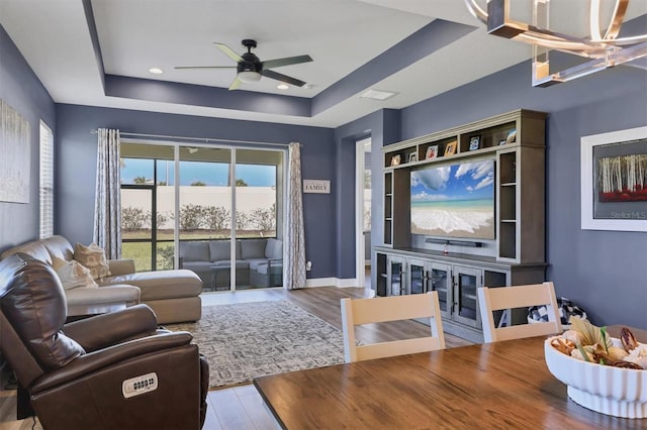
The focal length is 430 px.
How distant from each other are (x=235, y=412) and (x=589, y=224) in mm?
2998

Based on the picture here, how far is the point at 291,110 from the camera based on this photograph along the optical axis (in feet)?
20.6

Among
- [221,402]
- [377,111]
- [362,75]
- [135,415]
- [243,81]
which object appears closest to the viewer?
[135,415]

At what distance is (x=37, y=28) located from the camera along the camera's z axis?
318 cm

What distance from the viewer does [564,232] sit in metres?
3.63

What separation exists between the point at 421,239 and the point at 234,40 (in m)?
3.15

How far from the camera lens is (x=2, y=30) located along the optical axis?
10.3 feet

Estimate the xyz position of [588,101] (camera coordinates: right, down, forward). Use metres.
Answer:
(2.13, -0.91, 3.42)

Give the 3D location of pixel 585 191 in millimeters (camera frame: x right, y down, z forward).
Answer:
(2105, -191, 3414)

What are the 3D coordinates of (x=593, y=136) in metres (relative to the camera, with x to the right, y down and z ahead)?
(2.13, -0.62, 3.35)

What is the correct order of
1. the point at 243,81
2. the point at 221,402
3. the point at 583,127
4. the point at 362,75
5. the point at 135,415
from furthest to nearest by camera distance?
the point at 362,75 → the point at 243,81 → the point at 583,127 → the point at 221,402 → the point at 135,415

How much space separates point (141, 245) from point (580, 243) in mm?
5410

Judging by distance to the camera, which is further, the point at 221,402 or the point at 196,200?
the point at 196,200

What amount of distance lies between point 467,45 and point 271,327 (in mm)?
3268

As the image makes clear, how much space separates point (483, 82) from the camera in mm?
4426

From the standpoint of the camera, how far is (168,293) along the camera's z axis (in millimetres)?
4527

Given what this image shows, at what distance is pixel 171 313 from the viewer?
4.54 meters

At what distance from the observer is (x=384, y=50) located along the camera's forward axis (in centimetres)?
446

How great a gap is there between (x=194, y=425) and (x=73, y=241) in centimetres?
460

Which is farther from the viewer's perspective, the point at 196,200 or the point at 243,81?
the point at 196,200

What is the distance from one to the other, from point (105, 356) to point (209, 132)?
493 cm

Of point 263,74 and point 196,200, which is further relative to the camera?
point 196,200

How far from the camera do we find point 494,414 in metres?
1.06
